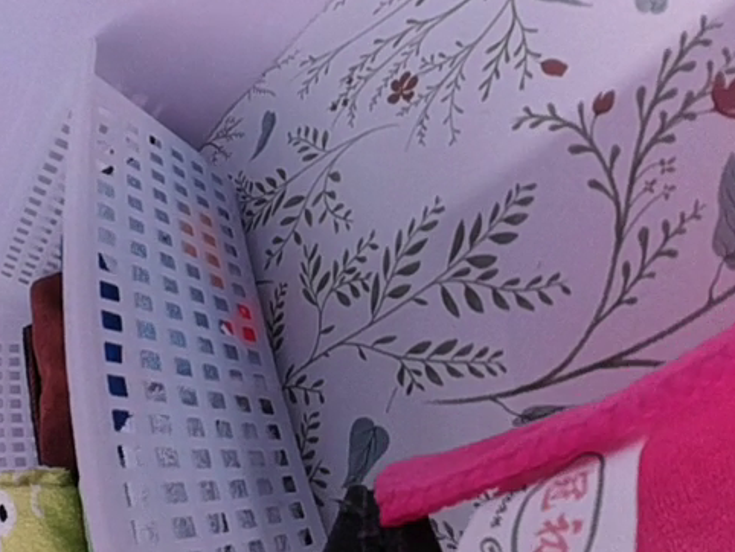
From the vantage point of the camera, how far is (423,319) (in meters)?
0.179

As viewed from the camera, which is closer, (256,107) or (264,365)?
(264,365)

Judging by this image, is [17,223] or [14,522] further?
[17,223]

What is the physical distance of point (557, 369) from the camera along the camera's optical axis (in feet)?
0.474

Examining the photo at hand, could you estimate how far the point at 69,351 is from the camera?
0.123 m

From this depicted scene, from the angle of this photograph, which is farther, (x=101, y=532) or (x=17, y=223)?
(x=17, y=223)

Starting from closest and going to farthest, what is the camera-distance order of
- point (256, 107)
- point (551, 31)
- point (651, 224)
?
point (651, 224) → point (551, 31) → point (256, 107)

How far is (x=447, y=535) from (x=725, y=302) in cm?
11.3

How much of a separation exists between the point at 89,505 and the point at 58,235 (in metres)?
0.236

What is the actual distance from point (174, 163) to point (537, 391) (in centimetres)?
17.5

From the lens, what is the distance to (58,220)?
278 mm

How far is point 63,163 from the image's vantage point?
0.247 metres

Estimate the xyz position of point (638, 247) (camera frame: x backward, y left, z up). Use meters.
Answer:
(-0.133, -0.076, 0.007)

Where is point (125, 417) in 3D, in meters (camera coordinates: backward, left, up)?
(-0.131, 0.067, -0.040)

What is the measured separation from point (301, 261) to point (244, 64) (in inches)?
4.77

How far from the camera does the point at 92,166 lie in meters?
0.158

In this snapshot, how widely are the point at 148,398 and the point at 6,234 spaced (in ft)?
0.731

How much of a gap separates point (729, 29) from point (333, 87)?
0.555 ft

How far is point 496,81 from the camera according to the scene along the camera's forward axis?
171 mm

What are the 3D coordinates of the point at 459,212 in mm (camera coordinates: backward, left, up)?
(-175, -32, 22)

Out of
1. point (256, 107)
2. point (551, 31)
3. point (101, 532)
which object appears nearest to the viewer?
point (101, 532)

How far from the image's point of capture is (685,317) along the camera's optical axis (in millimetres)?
121

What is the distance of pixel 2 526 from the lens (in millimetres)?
201
